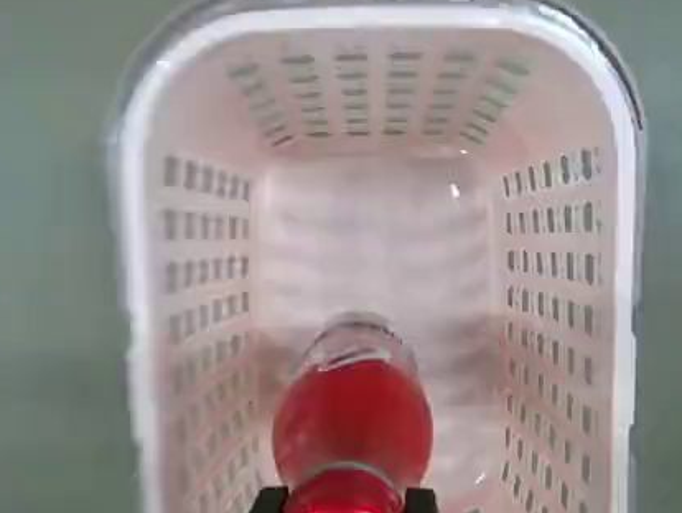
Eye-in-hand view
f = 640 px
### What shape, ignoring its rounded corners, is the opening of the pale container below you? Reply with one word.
Rectangular

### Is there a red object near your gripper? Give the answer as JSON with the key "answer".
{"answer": "yes"}

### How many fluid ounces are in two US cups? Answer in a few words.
16 fluid ounces

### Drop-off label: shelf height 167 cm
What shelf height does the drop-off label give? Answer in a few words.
167 cm

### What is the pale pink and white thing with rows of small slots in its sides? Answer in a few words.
A plastic basket

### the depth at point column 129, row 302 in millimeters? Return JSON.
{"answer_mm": 248}

